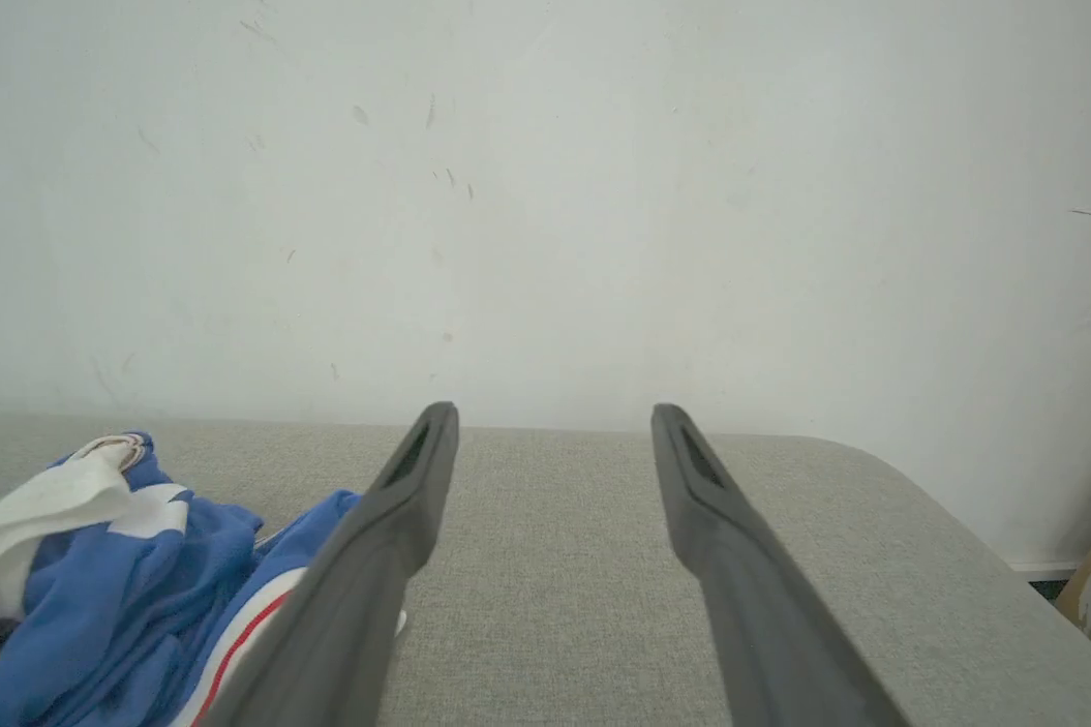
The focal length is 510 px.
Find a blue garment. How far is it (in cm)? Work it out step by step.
Position in the image: (143, 583)
Edge pixels: (63, 534), (209, 658)
Apparent size = sqrt((209 - 63)**2 + (658 - 534)**2) = 192 px
Physical size ~ 7.7 cm
Distance = focal length * physical size / apparent size = 510 * 7.7 / 192 = 20.5 cm
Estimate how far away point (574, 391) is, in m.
0.597
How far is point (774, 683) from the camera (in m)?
0.056
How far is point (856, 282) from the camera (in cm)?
55.0
